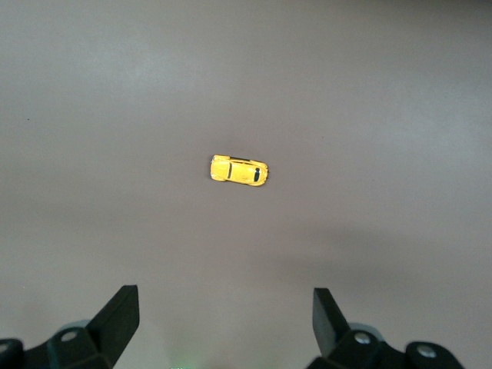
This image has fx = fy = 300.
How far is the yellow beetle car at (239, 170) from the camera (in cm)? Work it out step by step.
True size: about 10.6 cm
Opposite edges: (210, 166), (266, 174)
Apparent size = sqrt((266 - 210)^2 + (174 - 166)^2) = 57 px
Depth = focal length * true size / apparent size = 300 * 10.6 / 57 = 55.8 cm
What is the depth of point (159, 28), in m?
0.533
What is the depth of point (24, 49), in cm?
54.4
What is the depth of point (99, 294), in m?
0.624
